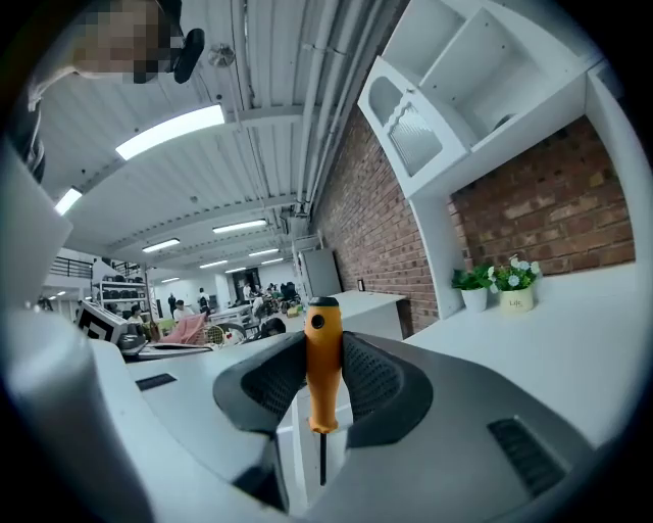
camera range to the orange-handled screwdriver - 10 centimetres
